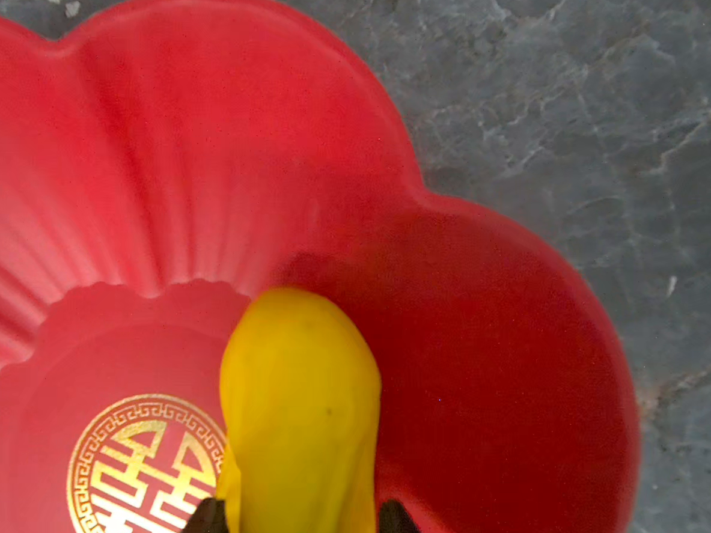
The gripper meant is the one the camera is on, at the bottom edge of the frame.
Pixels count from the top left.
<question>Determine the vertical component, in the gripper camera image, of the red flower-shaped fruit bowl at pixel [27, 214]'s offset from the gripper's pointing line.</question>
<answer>5.0 centimeters up</answer>
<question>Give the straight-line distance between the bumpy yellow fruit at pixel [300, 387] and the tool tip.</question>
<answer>around 2.9 centimeters</answer>
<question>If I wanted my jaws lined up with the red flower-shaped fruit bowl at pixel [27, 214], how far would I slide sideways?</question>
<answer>8.2 centimeters left</answer>
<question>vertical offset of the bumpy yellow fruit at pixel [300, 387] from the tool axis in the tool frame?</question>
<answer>2.8 centimeters up</answer>
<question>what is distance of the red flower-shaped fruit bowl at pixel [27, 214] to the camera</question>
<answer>around 12.1 centimeters</answer>
